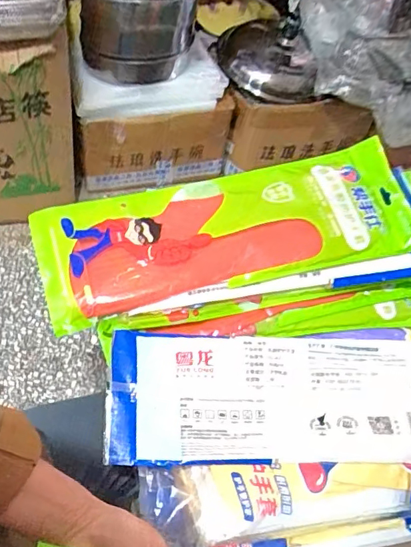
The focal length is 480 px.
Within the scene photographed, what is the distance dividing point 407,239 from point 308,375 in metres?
0.224

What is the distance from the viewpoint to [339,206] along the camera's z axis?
65.2 cm

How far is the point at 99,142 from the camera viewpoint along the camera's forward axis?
55.57 inches

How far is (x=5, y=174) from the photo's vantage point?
1.251 metres

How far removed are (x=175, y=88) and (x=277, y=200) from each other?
93.3 cm

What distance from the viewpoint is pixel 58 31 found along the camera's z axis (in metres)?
1.046

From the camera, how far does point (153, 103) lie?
4.732ft

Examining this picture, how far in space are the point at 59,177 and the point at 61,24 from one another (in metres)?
0.385

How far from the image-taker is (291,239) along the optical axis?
2.015ft

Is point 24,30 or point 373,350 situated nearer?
point 373,350

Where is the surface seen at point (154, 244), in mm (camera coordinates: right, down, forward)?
(-67, -27, 583)

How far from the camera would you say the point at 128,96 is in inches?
54.99

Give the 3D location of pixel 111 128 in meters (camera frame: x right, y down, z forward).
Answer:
(-0.280, -0.376, 1.414)

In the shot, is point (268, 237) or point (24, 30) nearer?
point (268, 237)

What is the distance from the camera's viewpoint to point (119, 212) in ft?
1.933

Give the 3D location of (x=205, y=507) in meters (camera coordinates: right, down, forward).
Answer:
(-0.002, 0.240, 0.464)

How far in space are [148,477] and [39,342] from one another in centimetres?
77.0

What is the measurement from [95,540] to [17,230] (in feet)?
3.847

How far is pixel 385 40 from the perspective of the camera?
1570 mm

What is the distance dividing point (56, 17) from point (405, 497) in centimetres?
100.9
